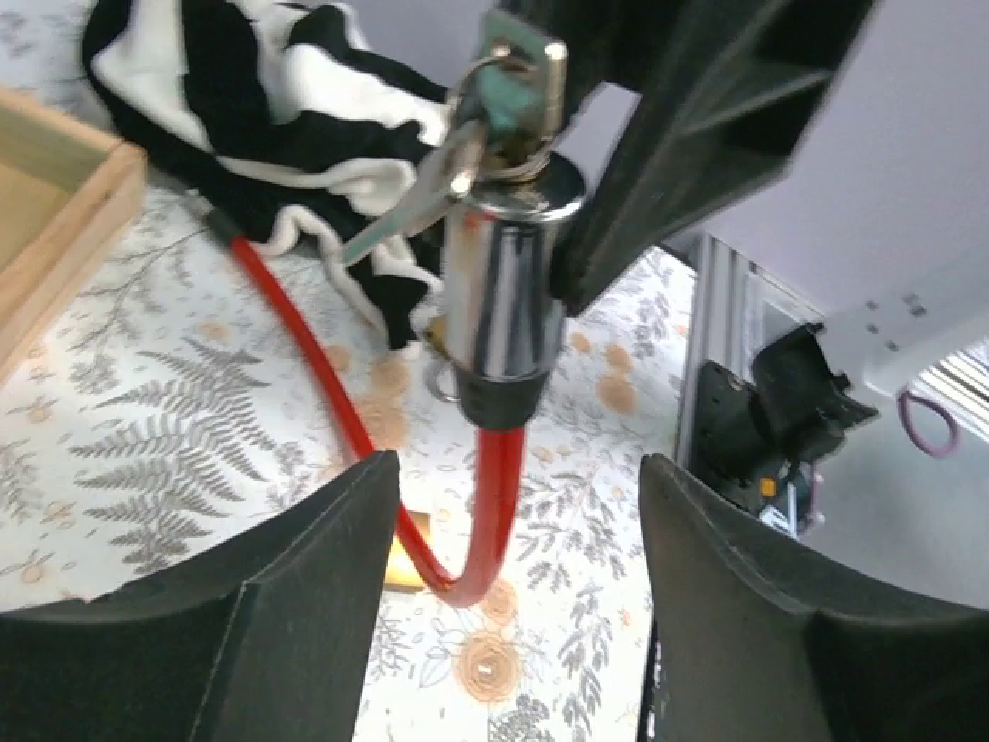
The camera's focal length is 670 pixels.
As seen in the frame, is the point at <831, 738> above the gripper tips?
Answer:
no
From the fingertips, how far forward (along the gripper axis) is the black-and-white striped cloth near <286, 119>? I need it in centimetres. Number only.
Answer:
34.3
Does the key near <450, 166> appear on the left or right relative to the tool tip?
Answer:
left
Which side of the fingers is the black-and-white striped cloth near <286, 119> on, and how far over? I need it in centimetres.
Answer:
left by 16.3
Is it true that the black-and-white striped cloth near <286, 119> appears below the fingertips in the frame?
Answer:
no
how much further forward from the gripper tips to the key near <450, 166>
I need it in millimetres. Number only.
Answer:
14
